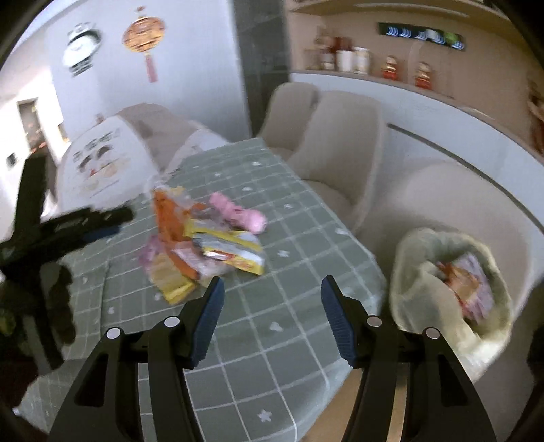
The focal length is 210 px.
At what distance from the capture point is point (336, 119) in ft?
2.549

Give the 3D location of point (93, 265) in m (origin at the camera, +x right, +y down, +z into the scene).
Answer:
(-0.369, 0.077, 0.313)

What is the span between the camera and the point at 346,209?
2.850 feet

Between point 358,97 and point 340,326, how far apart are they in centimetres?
88.8

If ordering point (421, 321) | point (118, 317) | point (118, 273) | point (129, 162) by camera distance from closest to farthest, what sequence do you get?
point (421, 321), point (118, 317), point (118, 273), point (129, 162)

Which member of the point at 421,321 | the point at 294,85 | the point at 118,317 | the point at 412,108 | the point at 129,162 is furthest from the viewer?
the point at 294,85

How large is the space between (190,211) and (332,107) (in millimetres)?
786

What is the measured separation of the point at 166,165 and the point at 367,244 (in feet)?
1.871

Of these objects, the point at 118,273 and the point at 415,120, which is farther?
the point at 415,120

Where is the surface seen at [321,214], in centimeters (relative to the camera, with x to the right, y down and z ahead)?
(8.3, -2.4, 35.4)

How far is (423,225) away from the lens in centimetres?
29.7

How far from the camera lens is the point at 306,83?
3.295 ft

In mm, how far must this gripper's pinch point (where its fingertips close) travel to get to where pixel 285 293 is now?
136

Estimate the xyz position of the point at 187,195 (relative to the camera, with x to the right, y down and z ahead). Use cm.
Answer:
(-18.8, -7.3, 43.7)

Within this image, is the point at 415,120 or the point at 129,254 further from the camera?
the point at 415,120

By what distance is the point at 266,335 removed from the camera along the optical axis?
219 mm

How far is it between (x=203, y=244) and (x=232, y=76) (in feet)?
6.811

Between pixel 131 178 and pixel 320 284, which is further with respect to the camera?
pixel 131 178

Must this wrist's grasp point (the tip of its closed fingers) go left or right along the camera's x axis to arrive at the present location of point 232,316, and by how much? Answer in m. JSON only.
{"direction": "left", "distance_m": 0.051}

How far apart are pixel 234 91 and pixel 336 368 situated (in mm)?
2219

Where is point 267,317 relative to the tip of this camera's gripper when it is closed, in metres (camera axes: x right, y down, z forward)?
(-0.007, 0.069, 0.106)

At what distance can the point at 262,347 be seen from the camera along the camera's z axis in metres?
0.208

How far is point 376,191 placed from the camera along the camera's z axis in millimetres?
1000

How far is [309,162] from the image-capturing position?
38.80 inches

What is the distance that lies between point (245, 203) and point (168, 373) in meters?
0.362

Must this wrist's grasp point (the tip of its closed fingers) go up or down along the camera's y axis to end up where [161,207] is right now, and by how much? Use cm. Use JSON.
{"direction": "up", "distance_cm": 6.7}

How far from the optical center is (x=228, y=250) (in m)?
0.240
